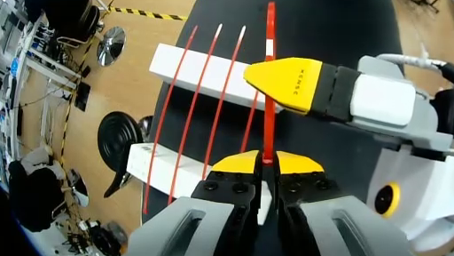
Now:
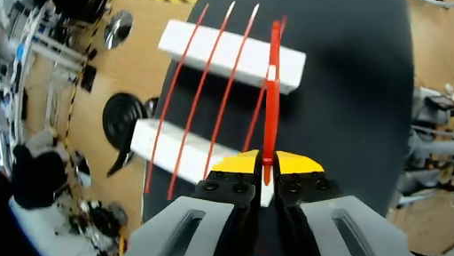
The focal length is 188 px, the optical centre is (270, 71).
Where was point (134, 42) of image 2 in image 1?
[126, 60]
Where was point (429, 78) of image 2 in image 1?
[420, 84]
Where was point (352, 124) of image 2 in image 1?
[345, 138]
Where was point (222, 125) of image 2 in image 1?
[214, 144]
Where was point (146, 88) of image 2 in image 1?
[140, 107]
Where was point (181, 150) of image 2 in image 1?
[176, 170]
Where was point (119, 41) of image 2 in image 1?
[112, 58]
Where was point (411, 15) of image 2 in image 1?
[400, 23]
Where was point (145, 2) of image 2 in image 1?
[138, 18]
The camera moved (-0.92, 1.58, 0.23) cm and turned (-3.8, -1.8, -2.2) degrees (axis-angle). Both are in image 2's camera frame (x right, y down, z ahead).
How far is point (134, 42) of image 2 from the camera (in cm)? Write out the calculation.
In image 1: (126, 60)
Lens distortion: too large to triangulate
Depth by eye ≈ 121.0 cm
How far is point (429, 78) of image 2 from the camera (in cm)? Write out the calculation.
In image 1: (420, 84)
Lens distortion: too large to triangulate
Depth by eye ≈ 137.4 cm
